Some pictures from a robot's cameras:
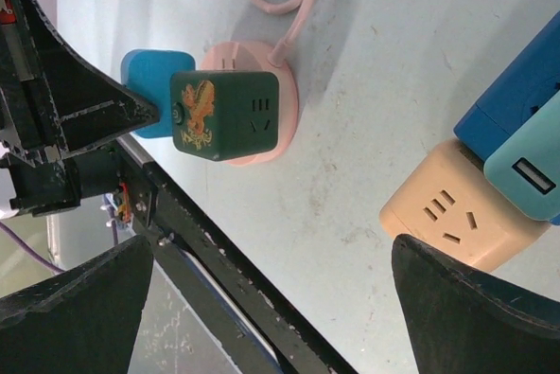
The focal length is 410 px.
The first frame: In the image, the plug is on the right.
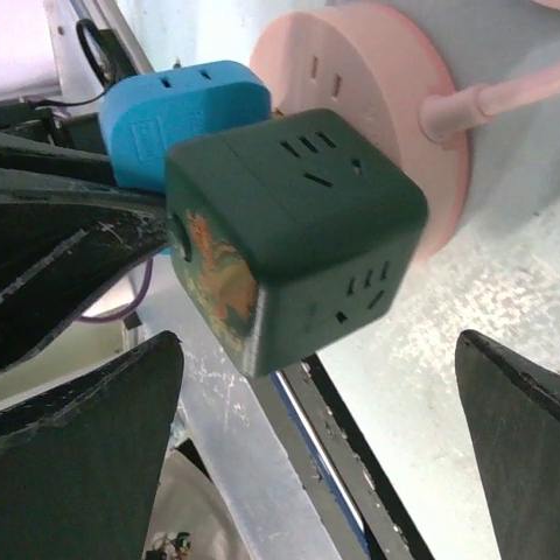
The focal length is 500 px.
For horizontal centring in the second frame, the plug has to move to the right.
